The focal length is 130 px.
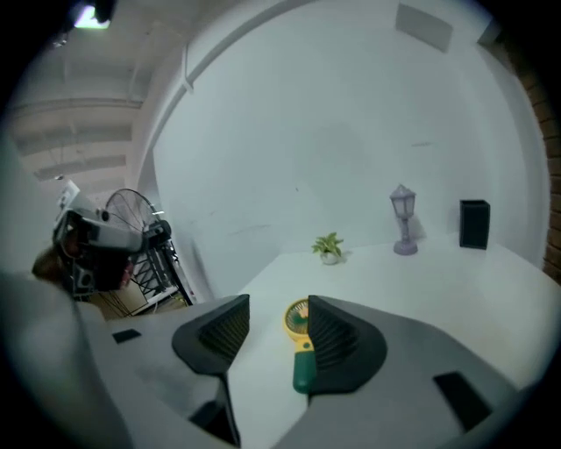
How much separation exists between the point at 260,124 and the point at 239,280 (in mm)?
863

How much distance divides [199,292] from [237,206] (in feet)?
3.756

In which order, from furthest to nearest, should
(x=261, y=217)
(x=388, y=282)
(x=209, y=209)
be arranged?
(x=209, y=209), (x=261, y=217), (x=388, y=282)

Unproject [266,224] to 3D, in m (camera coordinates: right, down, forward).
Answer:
(-0.063, -0.012, 0.602)

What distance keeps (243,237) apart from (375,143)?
696 millimetres

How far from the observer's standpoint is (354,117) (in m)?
0.336

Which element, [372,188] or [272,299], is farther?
[372,188]

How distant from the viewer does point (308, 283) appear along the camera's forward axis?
332mm

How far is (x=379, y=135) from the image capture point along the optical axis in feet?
1.043

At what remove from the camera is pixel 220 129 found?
0.581m

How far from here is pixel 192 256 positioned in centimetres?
103.2

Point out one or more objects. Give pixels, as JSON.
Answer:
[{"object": "fan", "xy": [298, 320]}]

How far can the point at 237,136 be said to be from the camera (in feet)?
1.800

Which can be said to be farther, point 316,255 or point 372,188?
point 316,255

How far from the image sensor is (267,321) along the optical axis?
9.33 inches

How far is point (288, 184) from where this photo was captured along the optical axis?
0.510m

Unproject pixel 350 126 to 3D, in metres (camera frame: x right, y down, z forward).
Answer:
(0.234, -0.336, 0.352)

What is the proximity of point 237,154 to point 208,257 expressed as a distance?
0.737m
